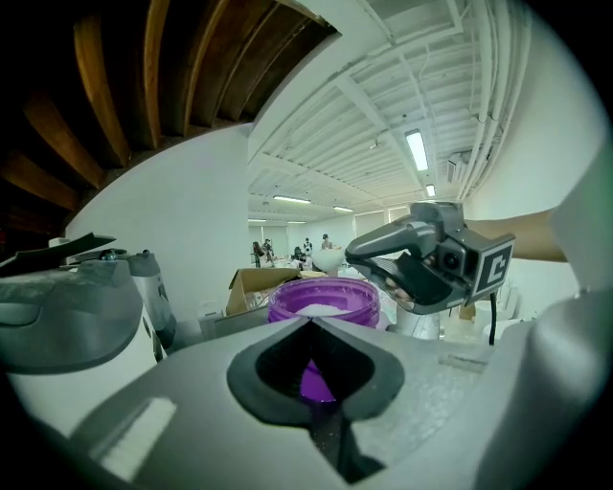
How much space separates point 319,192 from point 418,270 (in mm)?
4127

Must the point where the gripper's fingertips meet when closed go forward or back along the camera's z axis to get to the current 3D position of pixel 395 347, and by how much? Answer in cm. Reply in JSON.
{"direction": "back", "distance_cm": 5.5}

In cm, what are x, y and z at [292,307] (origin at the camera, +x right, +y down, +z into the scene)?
(-2.9, 11.8, 26.6)

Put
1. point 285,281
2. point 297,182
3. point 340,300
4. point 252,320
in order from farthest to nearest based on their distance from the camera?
1. point 297,182
2. point 285,281
3. point 252,320
4. point 340,300

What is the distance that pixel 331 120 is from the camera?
56.60 inches

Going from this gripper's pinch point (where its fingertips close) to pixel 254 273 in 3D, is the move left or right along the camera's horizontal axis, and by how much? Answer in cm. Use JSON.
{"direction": "left", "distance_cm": 37.7}

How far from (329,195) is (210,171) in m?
3.507

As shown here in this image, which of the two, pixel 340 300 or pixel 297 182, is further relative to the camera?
pixel 297 182

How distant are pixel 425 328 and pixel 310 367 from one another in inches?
13.14

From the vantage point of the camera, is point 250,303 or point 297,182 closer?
point 250,303

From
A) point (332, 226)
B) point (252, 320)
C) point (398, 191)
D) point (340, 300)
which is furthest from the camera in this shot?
point (332, 226)

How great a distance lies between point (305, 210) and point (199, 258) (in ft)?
13.121

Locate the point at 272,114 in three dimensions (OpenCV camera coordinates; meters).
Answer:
(-0.341, -1.288, 1.088)

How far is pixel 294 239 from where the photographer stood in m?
5.103

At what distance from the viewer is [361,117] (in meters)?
1.347

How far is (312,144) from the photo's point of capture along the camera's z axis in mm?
1929

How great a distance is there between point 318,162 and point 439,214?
2.821 metres

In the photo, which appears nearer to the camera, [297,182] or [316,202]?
[297,182]

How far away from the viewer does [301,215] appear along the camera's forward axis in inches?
193.23

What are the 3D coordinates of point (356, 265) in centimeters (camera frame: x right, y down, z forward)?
(6.0, 2.3, 17.0)

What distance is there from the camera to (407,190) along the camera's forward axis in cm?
370.6

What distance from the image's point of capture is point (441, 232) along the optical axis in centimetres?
12.8

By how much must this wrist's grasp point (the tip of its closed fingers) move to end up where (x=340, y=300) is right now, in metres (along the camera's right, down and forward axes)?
(0.058, 0.054, 0.166)

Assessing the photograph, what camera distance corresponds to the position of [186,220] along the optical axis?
980 millimetres

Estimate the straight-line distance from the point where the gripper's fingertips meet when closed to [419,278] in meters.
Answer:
0.113

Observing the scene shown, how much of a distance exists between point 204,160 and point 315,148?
1.670m

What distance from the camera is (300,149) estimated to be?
81.48 inches
